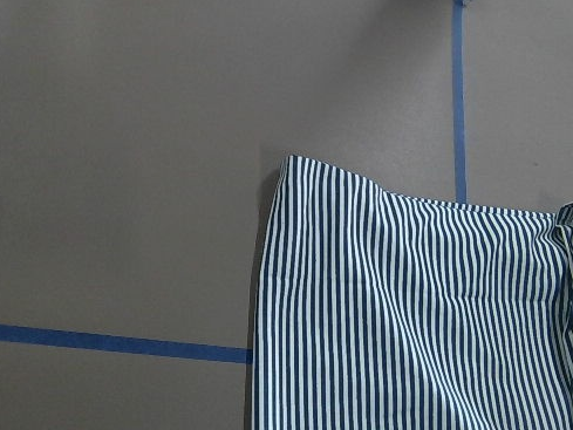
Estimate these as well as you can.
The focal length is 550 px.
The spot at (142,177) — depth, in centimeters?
39.1 cm
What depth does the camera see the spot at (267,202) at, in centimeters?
40.8 cm
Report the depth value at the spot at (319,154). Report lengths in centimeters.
43.0 cm
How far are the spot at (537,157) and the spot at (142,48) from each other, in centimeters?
34.5 cm
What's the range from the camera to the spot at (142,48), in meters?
0.424 m
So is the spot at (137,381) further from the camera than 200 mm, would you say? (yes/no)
yes
